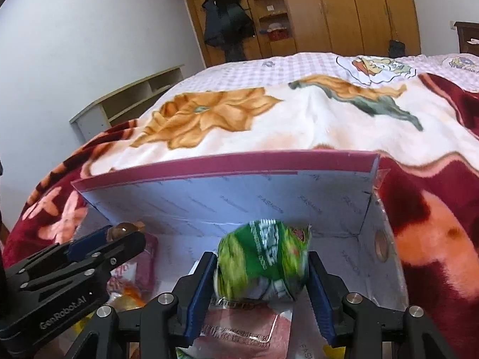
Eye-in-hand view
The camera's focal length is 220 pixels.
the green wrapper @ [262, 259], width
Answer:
0.04 m
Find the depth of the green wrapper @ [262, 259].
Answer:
0.10 m
